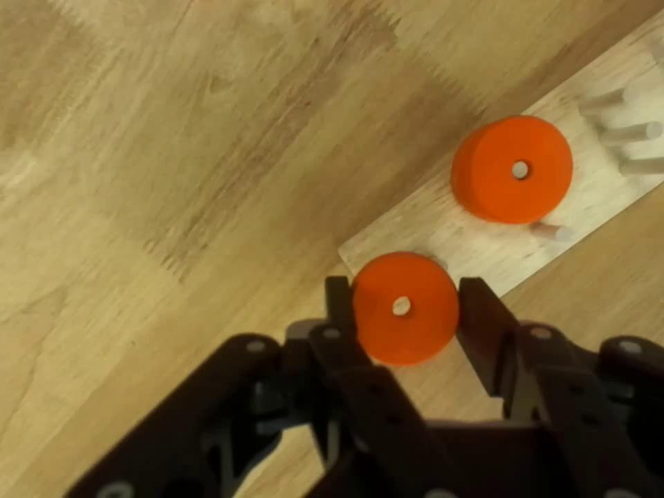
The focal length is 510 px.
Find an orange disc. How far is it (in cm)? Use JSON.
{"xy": [407, 339], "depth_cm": 15.7}
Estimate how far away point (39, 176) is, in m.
0.203
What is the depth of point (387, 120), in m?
0.202
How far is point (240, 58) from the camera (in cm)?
19.9
